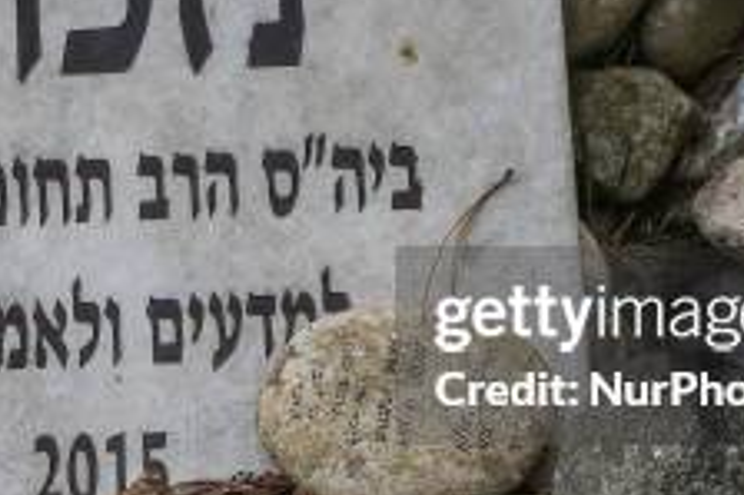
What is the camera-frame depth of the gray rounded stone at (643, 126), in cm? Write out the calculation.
Edges: (630, 65), (630, 205)
Real size across the view ≈ 17.8 cm
Size in pixels = 205 - 65 = 140 px
Focal length ≈ 2370 px
Distance = focal length * real size / size in pixels = 2370 * 17.8 / 140 = 301.3 cm
